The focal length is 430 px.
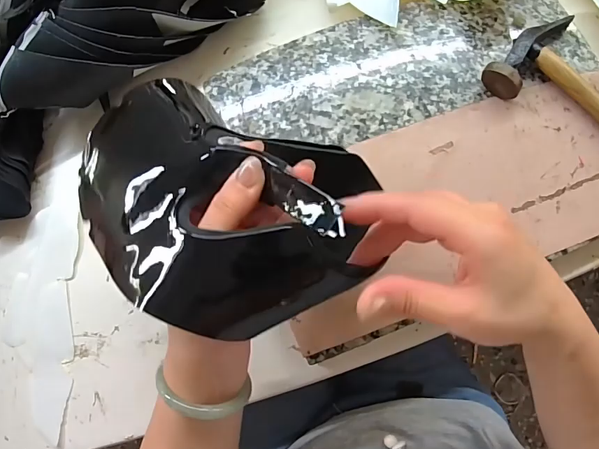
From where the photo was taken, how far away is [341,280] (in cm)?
24.3

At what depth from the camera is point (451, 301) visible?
20.0cm

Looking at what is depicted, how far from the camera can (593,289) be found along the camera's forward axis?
3.126ft

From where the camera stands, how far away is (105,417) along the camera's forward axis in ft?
1.209

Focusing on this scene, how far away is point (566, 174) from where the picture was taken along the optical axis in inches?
12.75

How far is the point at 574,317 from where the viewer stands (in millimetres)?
203

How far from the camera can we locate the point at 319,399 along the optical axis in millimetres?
457

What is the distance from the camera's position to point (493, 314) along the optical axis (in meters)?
0.195

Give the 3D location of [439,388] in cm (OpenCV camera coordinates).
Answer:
(14.6, 17.0, 41.1)

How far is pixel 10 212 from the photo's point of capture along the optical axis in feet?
1.373

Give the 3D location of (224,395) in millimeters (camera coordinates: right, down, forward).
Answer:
(-52, 114, 272)
